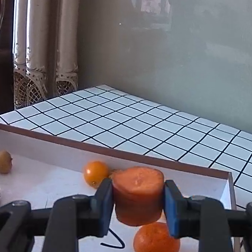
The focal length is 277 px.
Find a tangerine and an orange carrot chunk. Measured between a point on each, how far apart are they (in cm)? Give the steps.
Tangerine: at (157, 240), depth ≈ 22.8 cm
Orange carrot chunk: at (138, 194), depth ≈ 12.7 cm
Offset across the image ≈ 7.3 cm
Depth offset = 22.8 - 12.7 = 10.1 cm
Straight-line distance = √(offset across the image² + depth offset²) = √(7.3² + 10.1²) = 12.5 cm
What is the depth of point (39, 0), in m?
0.636
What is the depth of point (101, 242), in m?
0.258
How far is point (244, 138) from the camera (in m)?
0.512
